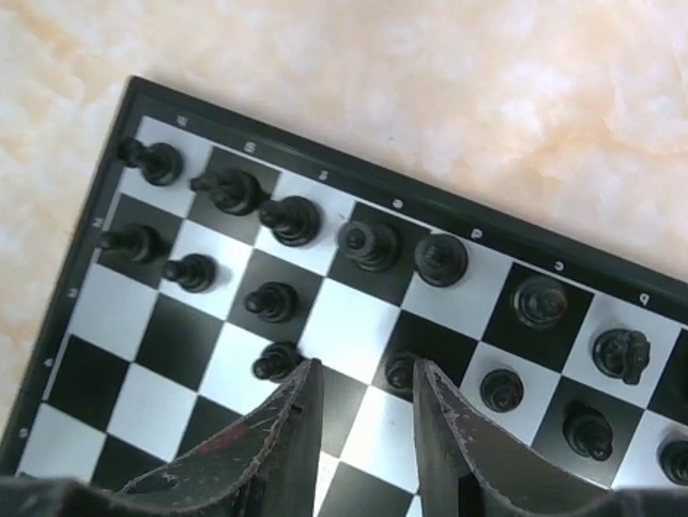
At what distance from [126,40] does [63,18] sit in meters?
0.034

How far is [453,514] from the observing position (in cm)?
7.5

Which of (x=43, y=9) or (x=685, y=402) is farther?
(x=43, y=9)

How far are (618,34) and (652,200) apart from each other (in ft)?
0.216

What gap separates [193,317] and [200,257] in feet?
0.081

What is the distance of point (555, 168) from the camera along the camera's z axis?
0.221m

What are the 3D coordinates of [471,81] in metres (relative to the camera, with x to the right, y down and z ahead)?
(0.051, -0.071, 0.230)

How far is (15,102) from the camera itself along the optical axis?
0.278 m

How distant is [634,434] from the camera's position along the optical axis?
0.634 ft

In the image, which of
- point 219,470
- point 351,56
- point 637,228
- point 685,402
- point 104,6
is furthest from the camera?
point 104,6

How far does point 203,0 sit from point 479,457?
24.0 cm

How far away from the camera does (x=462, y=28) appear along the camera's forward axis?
23.2cm

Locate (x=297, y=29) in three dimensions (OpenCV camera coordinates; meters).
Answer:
(-0.019, -0.096, 0.248)

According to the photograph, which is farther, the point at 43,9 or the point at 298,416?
the point at 43,9

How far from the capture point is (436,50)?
234mm

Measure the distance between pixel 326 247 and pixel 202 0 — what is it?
12.6cm

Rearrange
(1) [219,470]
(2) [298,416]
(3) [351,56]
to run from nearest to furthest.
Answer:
(1) [219,470], (2) [298,416], (3) [351,56]

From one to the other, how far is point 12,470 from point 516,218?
23.6 cm

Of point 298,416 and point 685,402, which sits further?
point 685,402

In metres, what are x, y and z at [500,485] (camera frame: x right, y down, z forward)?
(0.020, 0.029, 0.071)

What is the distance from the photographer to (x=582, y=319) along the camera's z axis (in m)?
0.199

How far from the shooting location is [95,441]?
24.1 centimetres

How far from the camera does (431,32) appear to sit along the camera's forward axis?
23.5 centimetres
